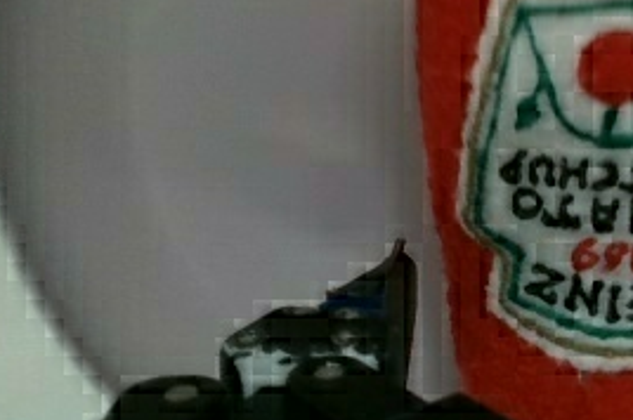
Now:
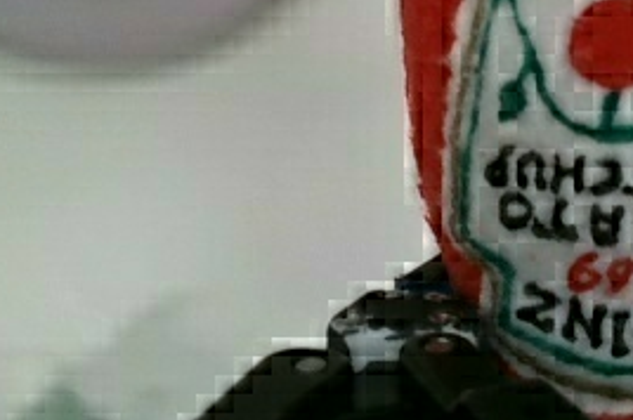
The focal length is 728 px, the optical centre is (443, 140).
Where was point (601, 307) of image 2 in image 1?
moved
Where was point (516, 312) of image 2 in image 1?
moved
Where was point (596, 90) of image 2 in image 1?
moved
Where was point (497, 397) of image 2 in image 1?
on the gripper
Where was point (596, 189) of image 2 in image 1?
moved
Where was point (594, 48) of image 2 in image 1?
moved
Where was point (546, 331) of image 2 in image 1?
moved
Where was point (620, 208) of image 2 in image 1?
moved
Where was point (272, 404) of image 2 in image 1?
on the gripper
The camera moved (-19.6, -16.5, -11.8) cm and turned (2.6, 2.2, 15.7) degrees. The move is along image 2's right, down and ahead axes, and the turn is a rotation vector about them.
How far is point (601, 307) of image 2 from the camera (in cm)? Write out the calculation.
Same point in image 1: it moved, so can't triangulate
Estimated depth ≈ 12.2 cm
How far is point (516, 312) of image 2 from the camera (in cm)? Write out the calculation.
Same point in image 1: it moved, so can't triangulate
Estimated depth ≈ 12.4 cm
